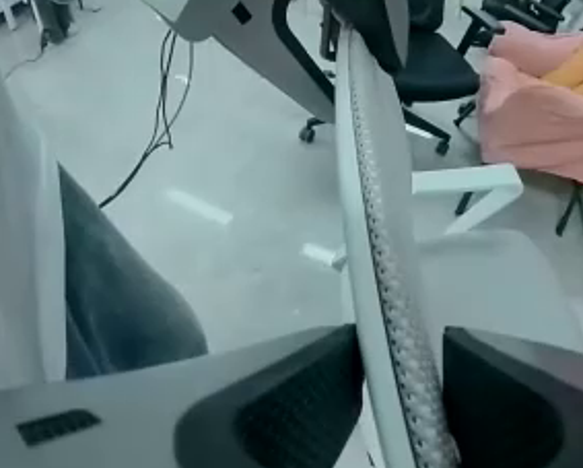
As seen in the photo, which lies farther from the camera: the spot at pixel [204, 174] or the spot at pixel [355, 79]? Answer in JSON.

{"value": "spot at pixel [204, 174]"}

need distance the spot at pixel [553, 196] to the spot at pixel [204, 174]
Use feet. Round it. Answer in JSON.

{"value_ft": 5}

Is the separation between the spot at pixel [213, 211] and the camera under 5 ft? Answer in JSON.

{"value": true}

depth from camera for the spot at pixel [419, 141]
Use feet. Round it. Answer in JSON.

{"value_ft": 4}

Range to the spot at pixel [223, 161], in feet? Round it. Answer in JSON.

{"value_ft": 4}

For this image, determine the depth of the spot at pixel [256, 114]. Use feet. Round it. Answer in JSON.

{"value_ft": 5}

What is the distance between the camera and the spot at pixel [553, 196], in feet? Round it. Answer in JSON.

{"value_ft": 4}

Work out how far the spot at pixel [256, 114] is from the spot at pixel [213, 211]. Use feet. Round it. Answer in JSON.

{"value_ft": 2}

